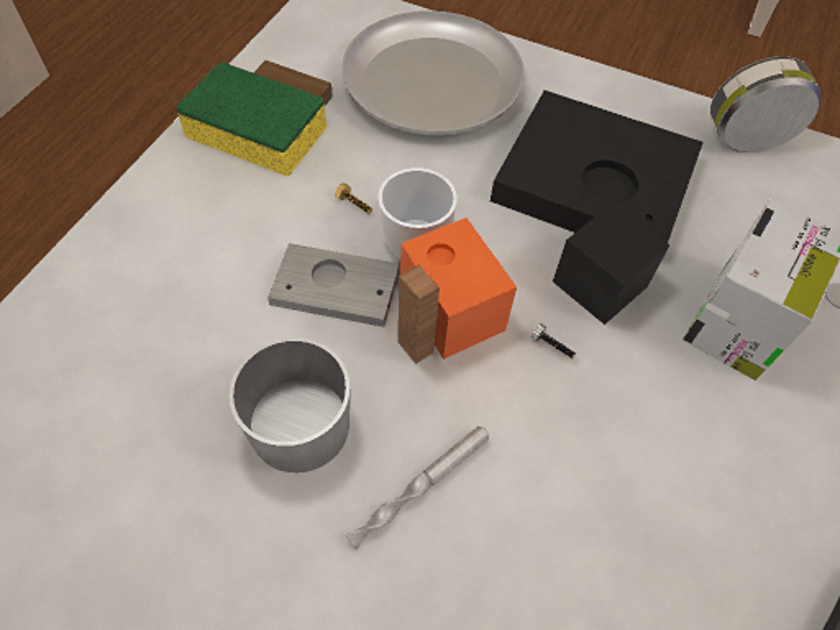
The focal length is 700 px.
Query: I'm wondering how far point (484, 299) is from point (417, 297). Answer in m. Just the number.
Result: 0.058
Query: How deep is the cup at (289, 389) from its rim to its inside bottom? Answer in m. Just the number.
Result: 0.050
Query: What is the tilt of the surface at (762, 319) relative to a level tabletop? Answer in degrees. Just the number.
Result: 90
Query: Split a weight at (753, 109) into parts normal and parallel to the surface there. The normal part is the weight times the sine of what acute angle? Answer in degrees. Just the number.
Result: 0
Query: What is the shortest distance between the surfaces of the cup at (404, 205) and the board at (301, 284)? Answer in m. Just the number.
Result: 0.007
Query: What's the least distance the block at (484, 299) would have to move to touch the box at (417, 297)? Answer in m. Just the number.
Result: 0.004
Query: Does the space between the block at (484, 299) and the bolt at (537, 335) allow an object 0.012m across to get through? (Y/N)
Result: Y
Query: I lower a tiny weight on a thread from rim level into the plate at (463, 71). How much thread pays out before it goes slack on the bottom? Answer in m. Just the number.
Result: 0.017
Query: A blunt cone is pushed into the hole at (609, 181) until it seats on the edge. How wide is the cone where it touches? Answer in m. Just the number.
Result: 0.048
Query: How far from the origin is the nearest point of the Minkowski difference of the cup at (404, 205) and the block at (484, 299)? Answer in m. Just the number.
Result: 0.006
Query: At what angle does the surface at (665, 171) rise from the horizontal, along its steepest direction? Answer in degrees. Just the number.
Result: 0
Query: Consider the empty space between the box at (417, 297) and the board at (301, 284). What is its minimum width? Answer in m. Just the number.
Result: 0.017
